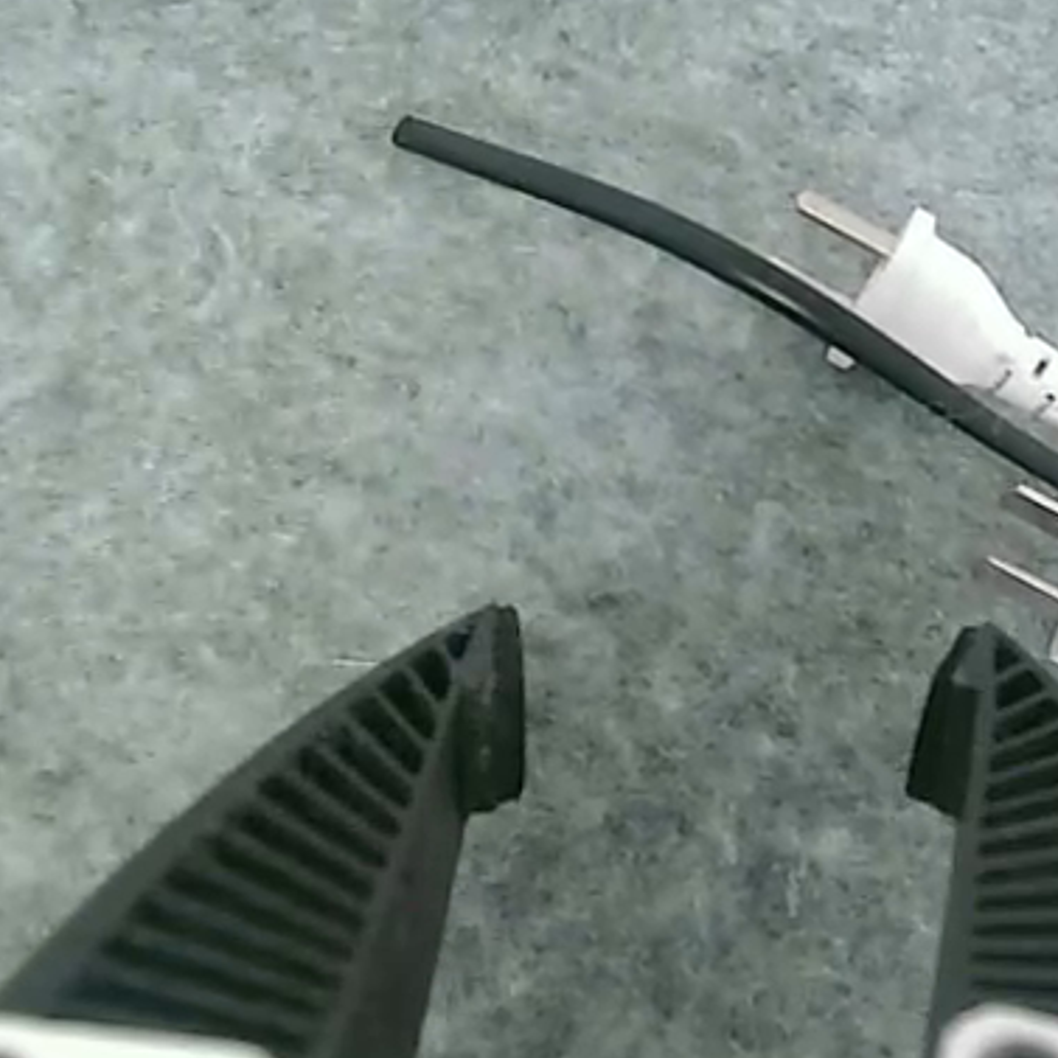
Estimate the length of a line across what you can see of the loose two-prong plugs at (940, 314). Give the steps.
Actual span ≈ 1.5 cm
Edges: (908, 349), (983, 270)
Span in the image = sqrt((983 - 908)^2 + (349 - 270)^2) = 109 px
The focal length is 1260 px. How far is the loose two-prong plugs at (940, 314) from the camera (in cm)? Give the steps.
Distance = focal length * actual span / span in the image = 1260 * 1.5 / 109 = 17.3 cm
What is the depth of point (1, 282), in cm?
17.8
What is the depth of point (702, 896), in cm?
15.8
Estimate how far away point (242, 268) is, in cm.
18.5
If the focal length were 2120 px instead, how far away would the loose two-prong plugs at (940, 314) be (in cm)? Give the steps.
Distance = focal length * actual span / span in the image = 2120 * 1.5 / 109 = 29.2 cm
